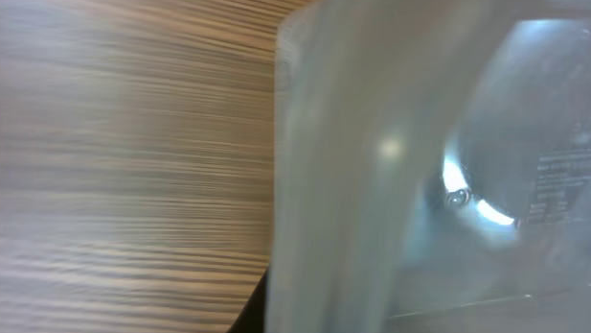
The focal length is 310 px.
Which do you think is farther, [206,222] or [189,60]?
[206,222]

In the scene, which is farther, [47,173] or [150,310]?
[150,310]

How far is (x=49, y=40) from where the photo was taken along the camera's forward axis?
0.490ft

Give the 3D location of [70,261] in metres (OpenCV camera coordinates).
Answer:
(-0.130, 0.055, 0.176)

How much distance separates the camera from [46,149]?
16.0 centimetres

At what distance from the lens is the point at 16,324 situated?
178 millimetres

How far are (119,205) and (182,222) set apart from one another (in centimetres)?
3.6

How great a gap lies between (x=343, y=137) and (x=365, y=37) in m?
0.052

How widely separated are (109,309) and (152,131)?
114 millimetres

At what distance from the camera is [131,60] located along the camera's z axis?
0.159 m

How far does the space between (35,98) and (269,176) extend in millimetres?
127

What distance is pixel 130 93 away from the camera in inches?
6.41

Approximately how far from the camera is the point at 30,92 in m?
0.152

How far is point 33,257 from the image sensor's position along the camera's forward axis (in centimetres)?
17.1

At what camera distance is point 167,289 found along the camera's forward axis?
0.634ft

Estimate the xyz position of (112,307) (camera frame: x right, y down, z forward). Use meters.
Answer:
(-0.113, 0.087, 0.188)

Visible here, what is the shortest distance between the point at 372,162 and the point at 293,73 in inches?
2.52

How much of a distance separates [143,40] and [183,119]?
4.4 centimetres

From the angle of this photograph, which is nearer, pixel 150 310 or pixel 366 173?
pixel 366 173

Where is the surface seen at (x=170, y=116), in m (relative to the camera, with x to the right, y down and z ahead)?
(-0.069, -0.027, 0.170)

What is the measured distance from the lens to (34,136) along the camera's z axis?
6.19 inches
